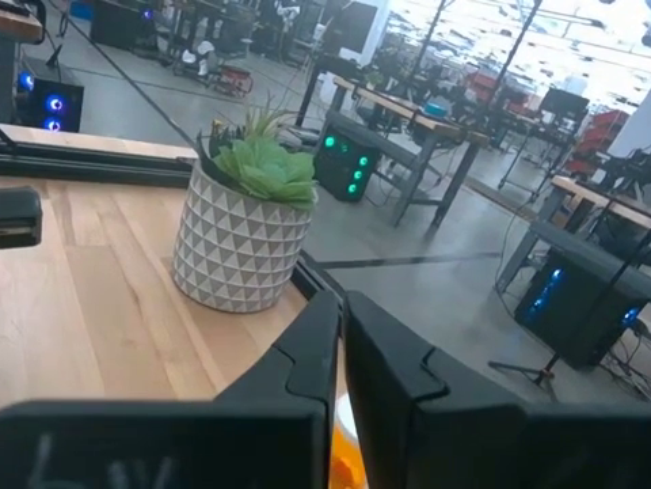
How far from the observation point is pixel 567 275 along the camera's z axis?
278.0 centimetres

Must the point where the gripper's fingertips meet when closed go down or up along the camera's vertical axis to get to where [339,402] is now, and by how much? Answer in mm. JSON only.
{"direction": "down", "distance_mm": 89}

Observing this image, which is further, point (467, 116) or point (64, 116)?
point (467, 116)

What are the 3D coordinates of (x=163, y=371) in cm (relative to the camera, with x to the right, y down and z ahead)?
(-13.2, 10.3, 34.8)

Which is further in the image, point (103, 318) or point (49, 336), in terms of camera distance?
point (103, 318)

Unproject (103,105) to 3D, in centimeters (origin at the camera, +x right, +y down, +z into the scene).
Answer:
(-161.1, -101.0, 307.8)

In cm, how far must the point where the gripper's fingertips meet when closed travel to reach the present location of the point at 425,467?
5.3

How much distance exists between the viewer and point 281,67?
171.16 inches

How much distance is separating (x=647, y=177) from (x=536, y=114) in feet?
5.013

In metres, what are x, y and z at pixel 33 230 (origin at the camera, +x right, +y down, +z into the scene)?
(-0.179, -0.009, 0.257)

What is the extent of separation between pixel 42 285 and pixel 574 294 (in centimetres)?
295.9

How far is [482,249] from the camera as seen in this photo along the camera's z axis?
12.967 feet

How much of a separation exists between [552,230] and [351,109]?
74.08 inches

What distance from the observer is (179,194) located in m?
0.649

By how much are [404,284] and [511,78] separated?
2779mm

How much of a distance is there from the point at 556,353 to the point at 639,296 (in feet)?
1.788

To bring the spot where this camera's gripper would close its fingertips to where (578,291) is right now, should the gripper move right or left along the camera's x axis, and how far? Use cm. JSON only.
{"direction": "right", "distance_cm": 151.1}

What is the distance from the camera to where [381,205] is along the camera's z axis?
3.990 m

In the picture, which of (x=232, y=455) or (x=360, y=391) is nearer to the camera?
(x=232, y=455)

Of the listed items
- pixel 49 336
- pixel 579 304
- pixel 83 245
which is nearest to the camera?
pixel 49 336

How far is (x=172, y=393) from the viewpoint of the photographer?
1.093 feet

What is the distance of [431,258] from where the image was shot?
3.375m

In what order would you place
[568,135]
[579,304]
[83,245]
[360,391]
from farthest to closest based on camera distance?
[568,135]
[579,304]
[83,245]
[360,391]

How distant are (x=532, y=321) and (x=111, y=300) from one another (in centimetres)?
299.3

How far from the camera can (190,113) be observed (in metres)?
3.573

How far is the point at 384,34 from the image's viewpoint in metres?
3.968

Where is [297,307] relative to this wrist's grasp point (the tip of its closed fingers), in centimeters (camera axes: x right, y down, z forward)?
(-3.6, 5.3, 39.0)
